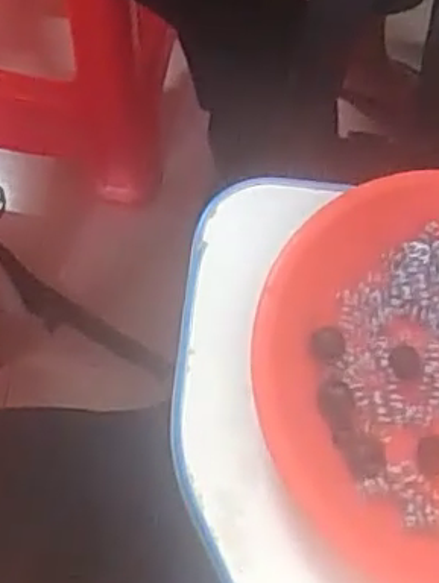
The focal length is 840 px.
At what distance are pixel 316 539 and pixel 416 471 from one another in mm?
52

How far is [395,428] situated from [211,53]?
0.524 metres

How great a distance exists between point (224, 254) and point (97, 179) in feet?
2.279

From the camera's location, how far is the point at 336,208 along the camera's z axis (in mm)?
404

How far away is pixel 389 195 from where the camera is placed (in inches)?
16.25

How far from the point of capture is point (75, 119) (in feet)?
3.338

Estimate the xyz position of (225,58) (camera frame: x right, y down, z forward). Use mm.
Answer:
(6, -231, 815)

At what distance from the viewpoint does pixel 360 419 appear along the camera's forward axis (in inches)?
15.16

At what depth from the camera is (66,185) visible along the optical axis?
1.097 meters

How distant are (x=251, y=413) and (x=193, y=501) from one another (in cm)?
4.7

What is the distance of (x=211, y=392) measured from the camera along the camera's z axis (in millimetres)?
394

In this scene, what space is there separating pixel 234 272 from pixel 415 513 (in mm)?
139

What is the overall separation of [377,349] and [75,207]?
2.556 feet

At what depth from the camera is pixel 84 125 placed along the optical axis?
1.027 meters

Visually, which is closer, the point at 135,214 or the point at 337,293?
the point at 337,293

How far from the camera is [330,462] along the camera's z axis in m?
0.378

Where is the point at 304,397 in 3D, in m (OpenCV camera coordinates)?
(0.038, 0.045, 0.384)

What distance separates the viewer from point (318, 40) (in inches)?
30.74

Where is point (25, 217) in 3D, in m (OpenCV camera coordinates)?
(-0.255, -0.100, 1.123)
